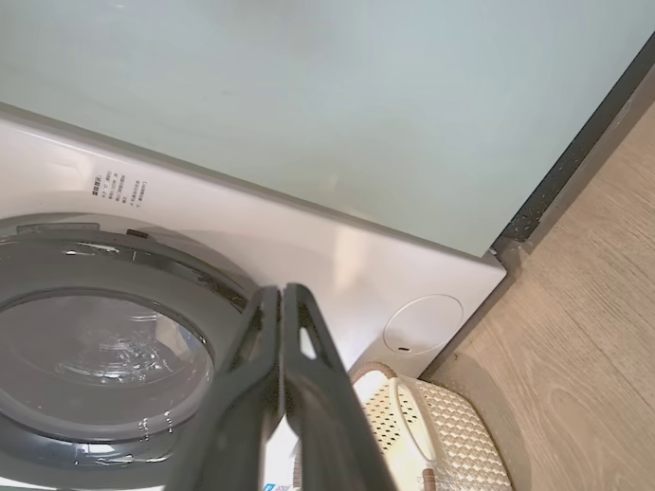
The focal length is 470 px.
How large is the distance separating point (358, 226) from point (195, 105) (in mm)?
209

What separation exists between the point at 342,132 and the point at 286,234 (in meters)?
0.121

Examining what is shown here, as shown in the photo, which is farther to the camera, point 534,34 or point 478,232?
point 478,232

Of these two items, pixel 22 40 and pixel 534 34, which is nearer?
pixel 22 40

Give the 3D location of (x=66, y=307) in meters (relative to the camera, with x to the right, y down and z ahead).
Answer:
(-0.290, 0.070, 0.489)

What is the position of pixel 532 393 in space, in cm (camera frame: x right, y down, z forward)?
(23.5, 17.2, 55.5)

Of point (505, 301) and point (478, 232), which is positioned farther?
point (505, 301)

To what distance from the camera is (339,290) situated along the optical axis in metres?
0.547

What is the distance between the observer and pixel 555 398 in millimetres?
527

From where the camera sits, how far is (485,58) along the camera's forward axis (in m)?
0.427

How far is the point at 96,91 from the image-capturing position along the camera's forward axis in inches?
13.99

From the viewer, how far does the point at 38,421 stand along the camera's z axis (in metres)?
0.583

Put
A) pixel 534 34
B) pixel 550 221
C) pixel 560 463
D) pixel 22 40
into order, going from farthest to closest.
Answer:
pixel 550 221, pixel 560 463, pixel 534 34, pixel 22 40

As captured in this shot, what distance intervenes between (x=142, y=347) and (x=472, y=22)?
50.3 cm

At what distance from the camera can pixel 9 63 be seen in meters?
0.327

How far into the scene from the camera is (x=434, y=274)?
1.864 feet

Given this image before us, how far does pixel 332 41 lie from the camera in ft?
1.260

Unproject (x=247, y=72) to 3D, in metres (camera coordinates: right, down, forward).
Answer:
(-0.067, -0.145, 0.380)

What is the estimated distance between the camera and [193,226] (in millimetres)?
448

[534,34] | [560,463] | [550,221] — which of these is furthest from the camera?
[550,221]

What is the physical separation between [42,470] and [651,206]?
80.1cm

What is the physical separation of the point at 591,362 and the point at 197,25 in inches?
19.75

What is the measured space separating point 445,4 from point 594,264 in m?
0.329
